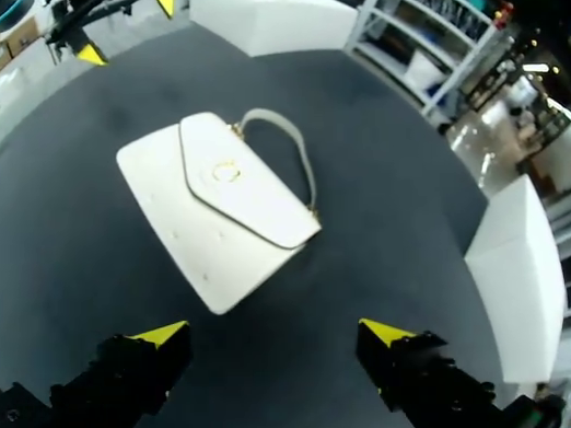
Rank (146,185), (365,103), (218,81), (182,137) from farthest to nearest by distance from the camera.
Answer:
(365,103), (218,81), (182,137), (146,185)

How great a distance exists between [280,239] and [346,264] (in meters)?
0.11

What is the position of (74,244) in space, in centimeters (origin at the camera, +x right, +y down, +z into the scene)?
(-25.6, 2.9, 19.5)

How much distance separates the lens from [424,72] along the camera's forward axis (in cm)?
160.8

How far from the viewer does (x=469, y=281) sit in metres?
0.31

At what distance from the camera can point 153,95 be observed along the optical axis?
0.32 m

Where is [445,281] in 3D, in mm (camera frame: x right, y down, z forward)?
(260, 101, 297)

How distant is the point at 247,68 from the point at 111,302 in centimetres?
45.3

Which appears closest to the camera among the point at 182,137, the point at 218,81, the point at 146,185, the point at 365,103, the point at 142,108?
the point at 146,185

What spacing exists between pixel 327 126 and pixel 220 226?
0.861 ft

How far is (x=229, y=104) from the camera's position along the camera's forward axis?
33.6cm

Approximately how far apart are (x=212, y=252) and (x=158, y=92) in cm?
32.9

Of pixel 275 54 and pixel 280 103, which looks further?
pixel 275 54

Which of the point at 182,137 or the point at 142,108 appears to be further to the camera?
the point at 142,108

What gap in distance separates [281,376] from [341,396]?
3.15 inches

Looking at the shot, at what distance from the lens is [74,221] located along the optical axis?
20.6cm

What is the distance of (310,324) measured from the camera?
228mm

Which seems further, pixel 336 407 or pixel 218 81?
pixel 218 81

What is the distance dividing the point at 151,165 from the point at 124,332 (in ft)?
0.58

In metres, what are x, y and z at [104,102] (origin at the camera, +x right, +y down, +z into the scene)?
(-0.327, -0.220, 0.295)

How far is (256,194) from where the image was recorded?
8.37 inches

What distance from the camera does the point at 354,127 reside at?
1.248 feet

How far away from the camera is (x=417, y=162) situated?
1.283 feet
